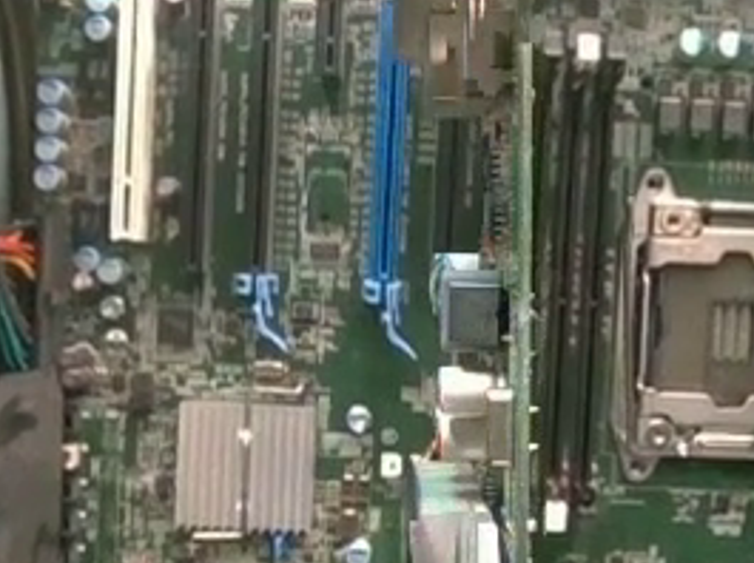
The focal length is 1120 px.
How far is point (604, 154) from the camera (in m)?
0.363
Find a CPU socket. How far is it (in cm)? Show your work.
Position in the image: (735, 285)
Endpoints: (725, 458), (739, 202)
Size in pixels = sqrt((739 - 725)^2 + (458 - 202)^2) = 256 px
Actual size: about 8.4 cm
Distance = focal length * actual size / size in pixels = 1120 * 8.4 / 256 = 36.8 cm
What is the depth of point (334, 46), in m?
0.360
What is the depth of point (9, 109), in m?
0.354
